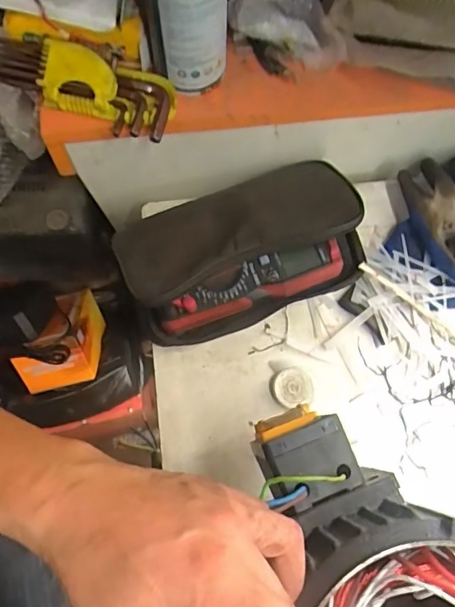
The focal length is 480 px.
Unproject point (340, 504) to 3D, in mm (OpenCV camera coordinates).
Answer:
(73, 129, 308)

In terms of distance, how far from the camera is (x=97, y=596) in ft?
0.666

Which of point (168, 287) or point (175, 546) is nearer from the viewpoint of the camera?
point (175, 546)

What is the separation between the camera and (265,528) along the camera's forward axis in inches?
9.59

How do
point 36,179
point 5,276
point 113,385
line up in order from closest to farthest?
point 36,179
point 5,276
point 113,385

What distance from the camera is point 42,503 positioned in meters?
0.221

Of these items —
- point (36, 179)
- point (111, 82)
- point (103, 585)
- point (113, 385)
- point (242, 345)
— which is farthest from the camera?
point (113, 385)

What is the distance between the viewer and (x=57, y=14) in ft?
1.278

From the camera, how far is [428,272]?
0.500 metres

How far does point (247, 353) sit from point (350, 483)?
19.2cm

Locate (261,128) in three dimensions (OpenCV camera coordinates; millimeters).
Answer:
(32, -163, 451)

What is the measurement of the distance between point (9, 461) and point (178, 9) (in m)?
0.321

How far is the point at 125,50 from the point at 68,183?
0.168 metres

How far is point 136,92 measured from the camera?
424mm

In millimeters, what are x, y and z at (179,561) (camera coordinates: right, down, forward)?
(-20, 109, 202)

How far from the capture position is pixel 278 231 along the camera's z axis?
437 millimetres

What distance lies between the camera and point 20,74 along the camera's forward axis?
0.428 meters

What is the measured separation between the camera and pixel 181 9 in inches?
13.79

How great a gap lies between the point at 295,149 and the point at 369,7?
140mm

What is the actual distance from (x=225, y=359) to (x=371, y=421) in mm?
155

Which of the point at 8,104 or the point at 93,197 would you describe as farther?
the point at 93,197

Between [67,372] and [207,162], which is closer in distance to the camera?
[207,162]

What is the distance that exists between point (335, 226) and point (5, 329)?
0.476 m
